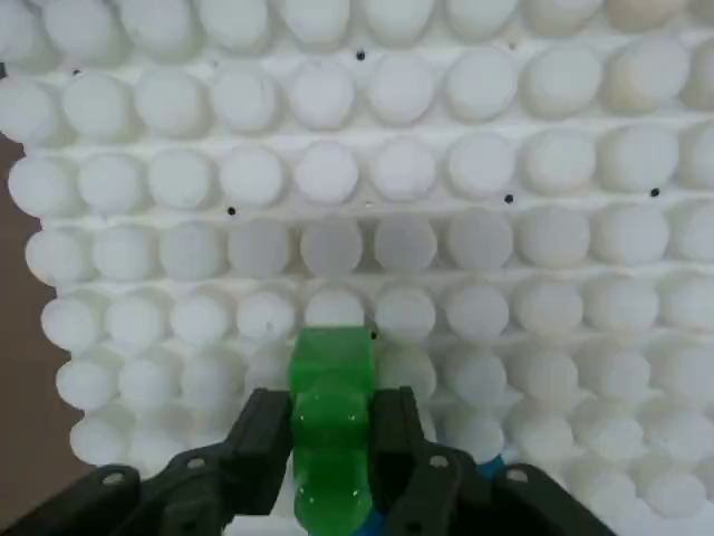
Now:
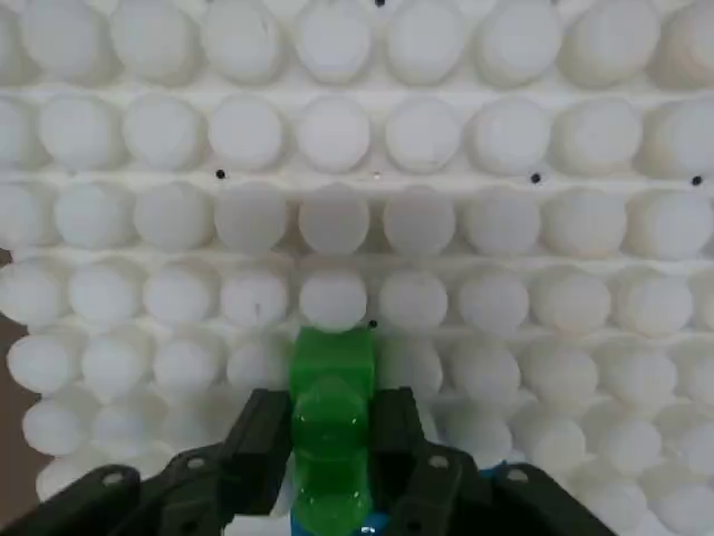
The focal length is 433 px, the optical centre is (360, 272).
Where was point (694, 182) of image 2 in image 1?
[652, 194]
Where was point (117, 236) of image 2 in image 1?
[145, 269]
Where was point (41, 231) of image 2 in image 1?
[81, 269]
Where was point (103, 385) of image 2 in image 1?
[137, 401]
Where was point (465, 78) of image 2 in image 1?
[439, 117]
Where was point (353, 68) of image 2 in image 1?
[339, 116]
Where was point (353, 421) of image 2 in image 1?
[351, 418]
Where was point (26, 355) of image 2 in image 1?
[71, 378]
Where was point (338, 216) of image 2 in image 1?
[334, 242]
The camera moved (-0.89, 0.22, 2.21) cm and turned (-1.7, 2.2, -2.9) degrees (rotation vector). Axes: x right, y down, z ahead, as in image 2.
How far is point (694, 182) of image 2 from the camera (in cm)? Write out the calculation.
Match in image 1: (652, 194)
Lens distortion: small
Corrected for the turn = (652, 194) rotated by (1.7, -2.2, 2.9) degrees = (634, 197)
Parallax in x = 634 - 694 = -60 px
Pixels from centre = 634 - 360 = 274 px
Depth = (focal length × move right - pixels from centre × move ahead) / parallax = (433 × (-0.89) - 274 × 2.21) / (-60) = (-385.37 - 605.54) / (-60) = -990.91 / (-60) = 16.5 cm
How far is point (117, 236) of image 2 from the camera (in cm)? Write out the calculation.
Match in image 1: (145, 269)
Lens distortion: small
Corrected for the turn = (145, 269) rotated by (1.7, -2.2, 2.9) degrees = (124, 244)
Parallax in y = 244 - 236 = 8 px, too small to triangulate
Depth by eye ≈ 16.8 cm
